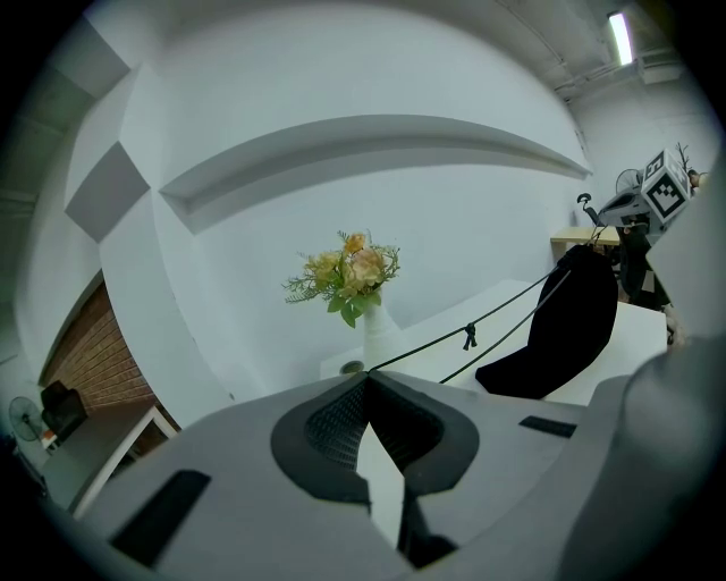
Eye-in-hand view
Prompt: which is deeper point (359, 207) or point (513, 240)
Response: point (513, 240)

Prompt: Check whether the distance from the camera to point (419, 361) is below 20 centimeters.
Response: nope

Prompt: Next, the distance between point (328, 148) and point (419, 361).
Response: ~79.6 centimeters

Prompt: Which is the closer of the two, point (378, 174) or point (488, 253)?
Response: point (378, 174)

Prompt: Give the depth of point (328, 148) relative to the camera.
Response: ~55.4 centimeters

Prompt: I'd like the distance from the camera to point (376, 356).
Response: ~33.3 centimeters

